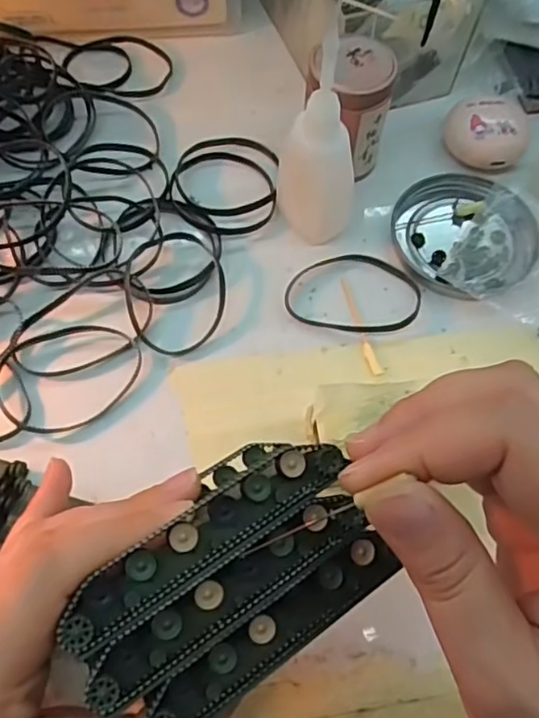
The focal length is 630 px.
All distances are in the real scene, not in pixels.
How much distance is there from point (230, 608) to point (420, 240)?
0.779 feet

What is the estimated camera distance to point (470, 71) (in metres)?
0.401

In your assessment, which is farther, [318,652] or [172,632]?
[318,652]

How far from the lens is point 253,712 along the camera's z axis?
244 millimetres

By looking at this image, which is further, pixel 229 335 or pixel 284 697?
pixel 229 335

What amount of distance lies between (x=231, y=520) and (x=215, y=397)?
0.128 meters

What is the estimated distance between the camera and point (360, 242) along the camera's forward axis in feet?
1.139

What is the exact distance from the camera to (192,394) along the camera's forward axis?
30.5 cm

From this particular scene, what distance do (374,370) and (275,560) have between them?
148 millimetres

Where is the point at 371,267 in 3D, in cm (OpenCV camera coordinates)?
(5.5, -4.9, 34.0)

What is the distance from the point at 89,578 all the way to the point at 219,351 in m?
0.164

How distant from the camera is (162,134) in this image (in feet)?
1.252

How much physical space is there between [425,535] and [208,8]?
38.4 centimetres

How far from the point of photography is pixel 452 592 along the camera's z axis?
0.481 feet

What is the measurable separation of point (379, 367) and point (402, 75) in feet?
0.626

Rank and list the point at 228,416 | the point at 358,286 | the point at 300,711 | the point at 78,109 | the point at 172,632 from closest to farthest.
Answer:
1. the point at 172,632
2. the point at 300,711
3. the point at 228,416
4. the point at 358,286
5. the point at 78,109

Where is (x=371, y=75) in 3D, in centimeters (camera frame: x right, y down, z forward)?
(5.1, -14.2, 31.7)

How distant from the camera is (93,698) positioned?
0.160m

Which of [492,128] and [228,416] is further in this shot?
[492,128]

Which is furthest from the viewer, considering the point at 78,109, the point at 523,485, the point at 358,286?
the point at 78,109

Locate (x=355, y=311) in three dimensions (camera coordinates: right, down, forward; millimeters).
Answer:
(45, -25, 326)

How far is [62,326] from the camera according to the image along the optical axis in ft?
1.051

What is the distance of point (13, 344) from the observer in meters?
0.312
